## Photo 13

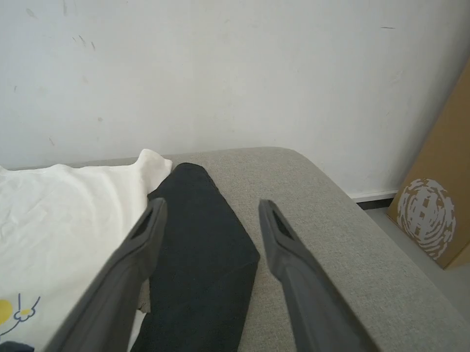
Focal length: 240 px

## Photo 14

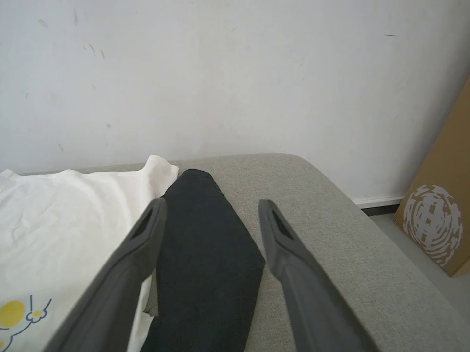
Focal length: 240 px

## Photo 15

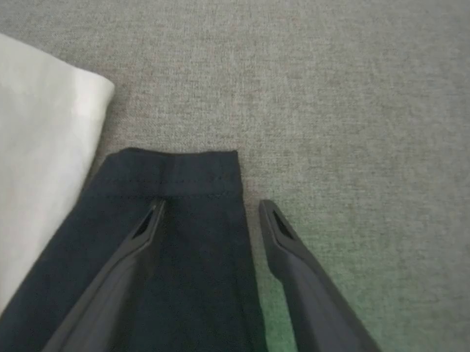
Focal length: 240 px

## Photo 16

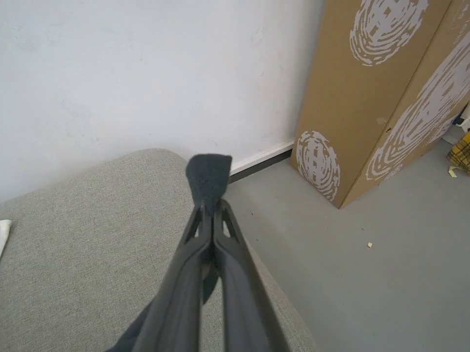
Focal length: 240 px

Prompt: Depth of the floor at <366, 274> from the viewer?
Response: roughly 64.8 centimeters

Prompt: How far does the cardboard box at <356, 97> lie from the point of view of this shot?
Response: roughly 57.9 centimeters

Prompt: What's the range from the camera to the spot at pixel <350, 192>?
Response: roughly 71.8 centimeters

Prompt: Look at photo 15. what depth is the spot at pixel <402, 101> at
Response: roughly 13.1 centimeters

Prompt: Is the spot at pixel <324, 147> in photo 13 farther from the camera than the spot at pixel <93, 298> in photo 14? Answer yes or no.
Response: yes

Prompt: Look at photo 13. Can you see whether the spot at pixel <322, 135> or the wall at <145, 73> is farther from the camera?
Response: the spot at pixel <322, 135>

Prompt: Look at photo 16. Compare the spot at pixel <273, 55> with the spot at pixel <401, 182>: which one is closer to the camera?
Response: the spot at pixel <273, 55>

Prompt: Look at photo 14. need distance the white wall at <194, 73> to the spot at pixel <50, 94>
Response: roughly 31.8 centimeters

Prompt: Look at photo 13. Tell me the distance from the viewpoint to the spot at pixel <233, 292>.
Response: roughly 23.1 centimeters

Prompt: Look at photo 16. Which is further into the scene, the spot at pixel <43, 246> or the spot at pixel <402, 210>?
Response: the spot at pixel <402, 210>

